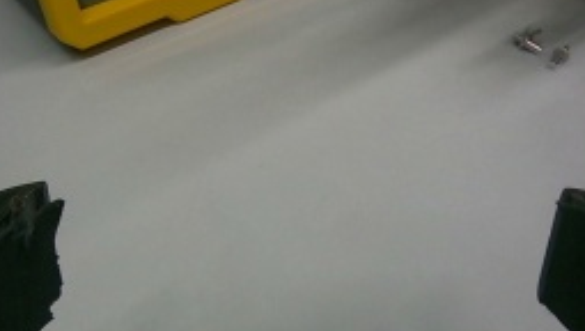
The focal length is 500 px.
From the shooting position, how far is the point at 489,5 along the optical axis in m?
0.34

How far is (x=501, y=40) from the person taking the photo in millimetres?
310

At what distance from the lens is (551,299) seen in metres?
0.09

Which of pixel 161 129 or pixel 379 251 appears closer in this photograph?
pixel 379 251

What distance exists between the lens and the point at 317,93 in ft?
0.89

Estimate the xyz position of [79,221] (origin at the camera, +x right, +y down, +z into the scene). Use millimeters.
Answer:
(-92, 24, 207)

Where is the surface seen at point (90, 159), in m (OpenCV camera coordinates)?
(-0.098, -0.003, 0.234)

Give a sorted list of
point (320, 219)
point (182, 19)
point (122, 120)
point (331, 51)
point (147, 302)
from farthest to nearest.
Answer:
point (182, 19), point (331, 51), point (122, 120), point (320, 219), point (147, 302)

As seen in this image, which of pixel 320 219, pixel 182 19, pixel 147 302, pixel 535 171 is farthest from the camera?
pixel 182 19

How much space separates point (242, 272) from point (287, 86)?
0.400 ft

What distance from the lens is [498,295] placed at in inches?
7.30

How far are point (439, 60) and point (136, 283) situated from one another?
0.21 metres

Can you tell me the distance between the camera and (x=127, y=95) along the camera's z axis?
0.27 meters

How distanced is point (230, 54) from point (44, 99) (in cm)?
11.0

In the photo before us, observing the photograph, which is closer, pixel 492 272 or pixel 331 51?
pixel 492 272

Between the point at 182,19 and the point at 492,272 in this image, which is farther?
the point at 182,19

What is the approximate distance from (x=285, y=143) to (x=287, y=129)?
1.0 centimetres

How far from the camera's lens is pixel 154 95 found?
27.0 cm

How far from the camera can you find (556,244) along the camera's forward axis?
0.09m

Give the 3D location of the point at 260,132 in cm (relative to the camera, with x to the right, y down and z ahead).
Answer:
(-1.6, -1.6, 24.9)

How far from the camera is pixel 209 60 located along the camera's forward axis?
0.963ft

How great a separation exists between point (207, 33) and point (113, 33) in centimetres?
5.8

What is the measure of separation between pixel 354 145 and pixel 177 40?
0.14 m
